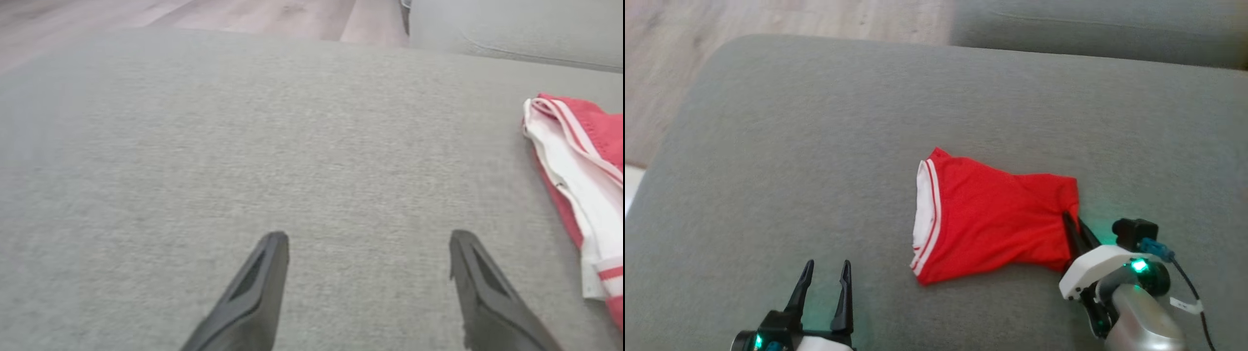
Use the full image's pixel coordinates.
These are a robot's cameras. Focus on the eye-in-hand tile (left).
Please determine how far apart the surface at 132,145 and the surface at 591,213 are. approx. 23.7cm
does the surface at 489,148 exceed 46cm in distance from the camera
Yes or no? no
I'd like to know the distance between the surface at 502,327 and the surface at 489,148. approx. 18.7cm
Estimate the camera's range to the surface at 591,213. approx. 16.4cm
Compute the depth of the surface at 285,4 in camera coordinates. approx. 204.2cm
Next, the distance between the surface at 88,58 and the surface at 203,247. approx. 26.8cm
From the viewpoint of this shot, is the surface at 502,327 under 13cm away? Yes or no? yes
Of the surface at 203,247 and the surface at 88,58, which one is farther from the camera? the surface at 88,58
